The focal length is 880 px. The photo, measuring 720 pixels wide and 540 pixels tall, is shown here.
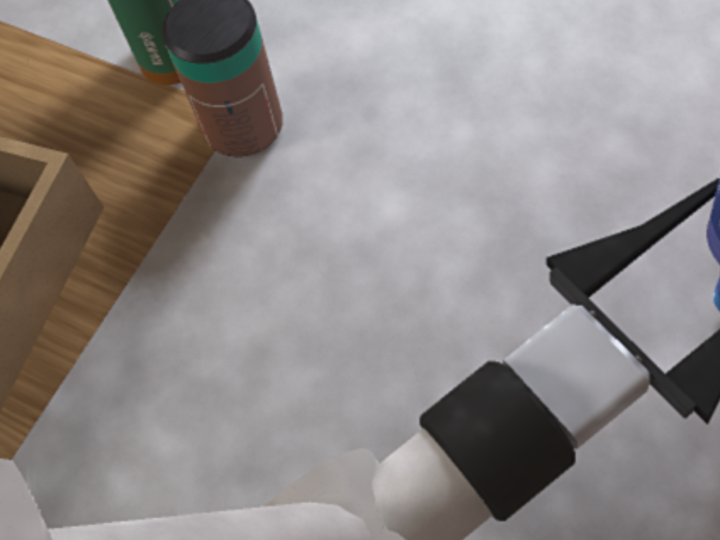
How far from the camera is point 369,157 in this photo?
691mm

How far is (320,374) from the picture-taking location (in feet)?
2.015

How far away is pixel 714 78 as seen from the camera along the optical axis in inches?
27.41

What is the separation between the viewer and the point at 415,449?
45.6cm

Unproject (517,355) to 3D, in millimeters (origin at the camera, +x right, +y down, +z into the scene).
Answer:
(85, 46, 477)

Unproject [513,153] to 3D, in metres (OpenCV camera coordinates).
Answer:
(0.118, -0.090, 0.681)

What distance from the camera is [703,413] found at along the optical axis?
45.1 centimetres

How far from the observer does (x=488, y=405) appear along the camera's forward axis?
17.59 inches

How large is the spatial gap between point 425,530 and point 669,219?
0.220 metres

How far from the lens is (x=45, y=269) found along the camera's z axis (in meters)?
0.631

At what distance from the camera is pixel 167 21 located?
607mm
